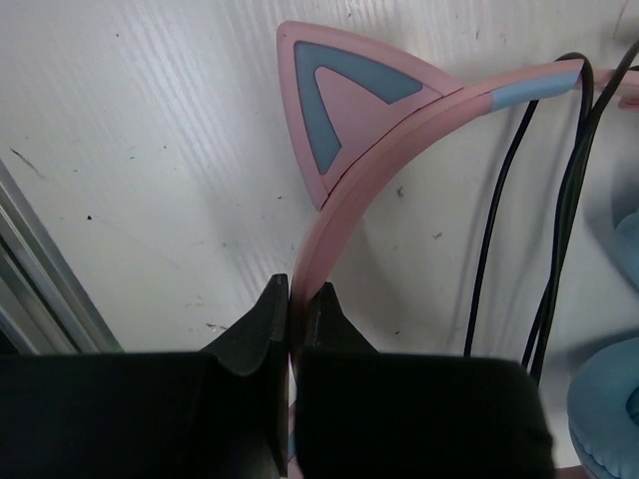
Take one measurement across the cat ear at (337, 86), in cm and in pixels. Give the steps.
Physical span ≈ 4.1 cm
Endpoints: (283, 23), (381, 137)
Span in pixels = √((381 - 283)² + (137 - 23)²) = 150 px
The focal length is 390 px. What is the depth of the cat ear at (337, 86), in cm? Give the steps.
Depth = focal length × physical span / span in pixels = 390 × 4.1 / 150 = 10.7 cm
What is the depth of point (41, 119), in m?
0.159
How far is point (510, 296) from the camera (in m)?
0.179
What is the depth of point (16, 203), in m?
0.178
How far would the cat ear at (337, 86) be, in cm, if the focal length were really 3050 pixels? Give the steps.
Depth = focal length × physical span / span in pixels = 3050 × 4.1 / 150 = 83.4 cm
